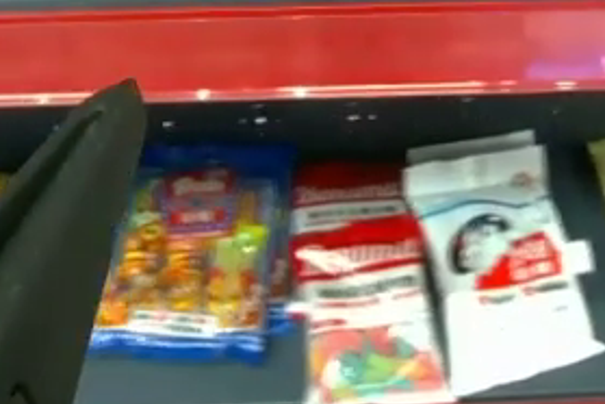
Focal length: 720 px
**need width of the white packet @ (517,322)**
4.8 inches

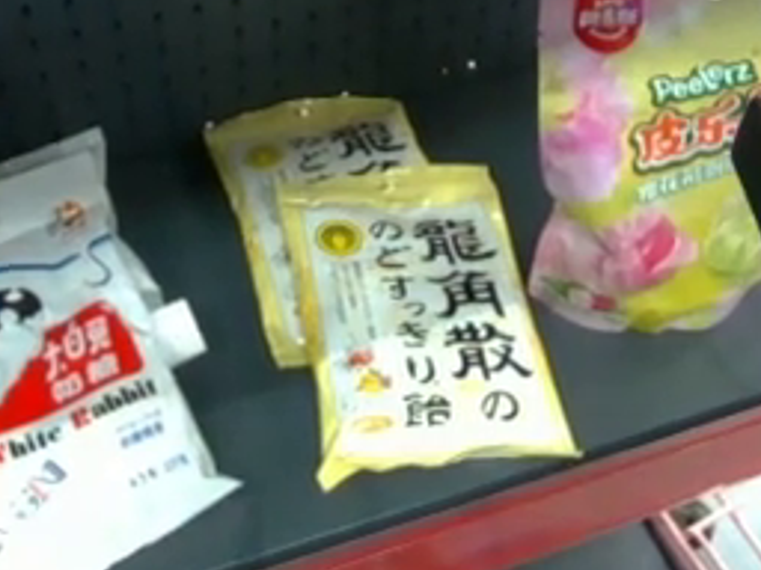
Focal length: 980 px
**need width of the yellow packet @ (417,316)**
4.8 inches

